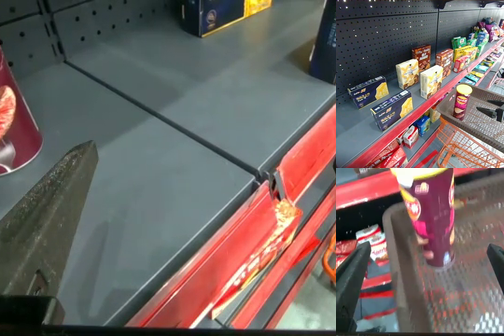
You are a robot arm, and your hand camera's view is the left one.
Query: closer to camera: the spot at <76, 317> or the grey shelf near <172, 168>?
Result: the spot at <76, 317>
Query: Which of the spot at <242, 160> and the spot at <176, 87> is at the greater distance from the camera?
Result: the spot at <176, 87>
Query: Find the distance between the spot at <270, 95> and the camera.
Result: 309 mm
